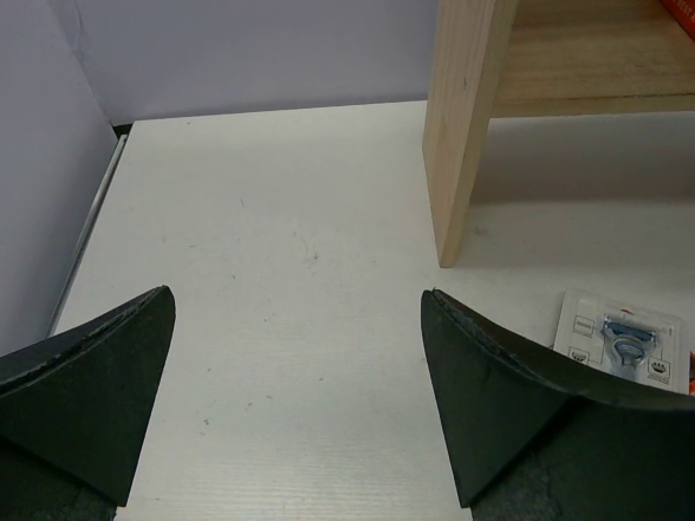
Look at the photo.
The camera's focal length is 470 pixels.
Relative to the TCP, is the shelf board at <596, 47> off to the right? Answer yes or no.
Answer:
Yes
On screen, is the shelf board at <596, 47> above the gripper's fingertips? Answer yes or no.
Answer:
Yes
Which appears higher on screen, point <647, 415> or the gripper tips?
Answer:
The gripper tips
